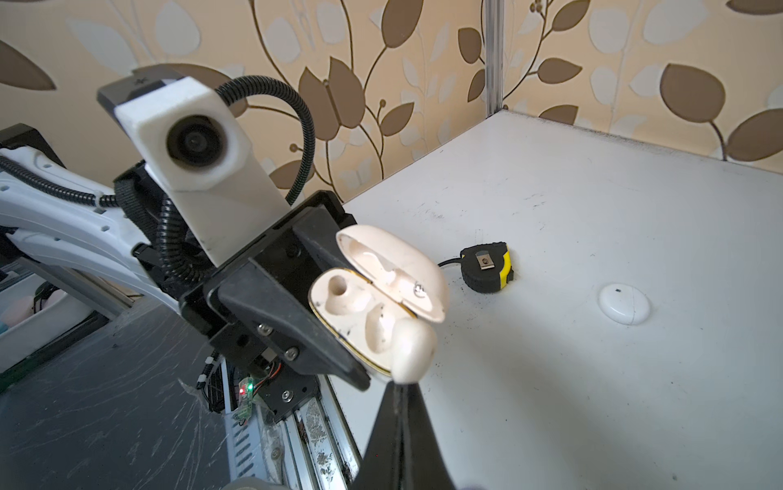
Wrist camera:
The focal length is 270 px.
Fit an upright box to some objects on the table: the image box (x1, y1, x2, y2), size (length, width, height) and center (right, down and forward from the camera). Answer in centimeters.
black yellow tape measure: [439, 242, 514, 293], [9.3, 6.1, 3.4], [12.7, 3.6, 40.1] cm

